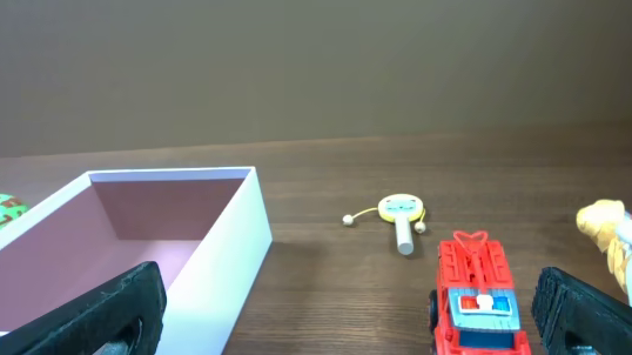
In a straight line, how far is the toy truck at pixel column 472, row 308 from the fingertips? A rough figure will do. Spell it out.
One hundred sixty millimetres
